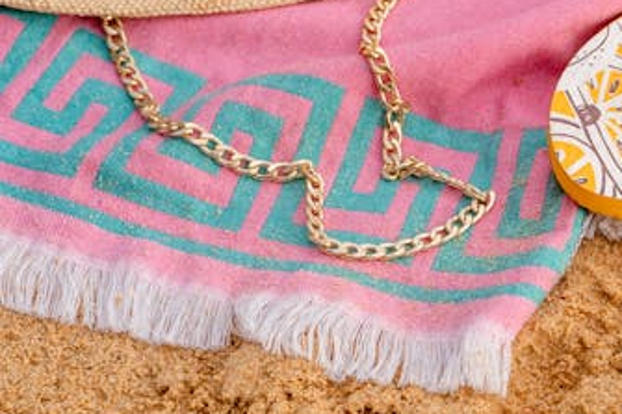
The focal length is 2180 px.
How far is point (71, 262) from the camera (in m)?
0.931
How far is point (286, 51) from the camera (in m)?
1.003
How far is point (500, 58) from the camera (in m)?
0.985
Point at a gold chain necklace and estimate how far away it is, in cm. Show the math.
Location: (305, 166)
Edge pixels: (112, 58), (494, 195)
Apparent span = √((494 − 112)² + (195 − 58)²) = 406 px
Real span ≈ 18.0 cm
Depth = focal length × real span ÷ apparent span = 2180 × 18.0 ÷ 406 = 96.7 cm
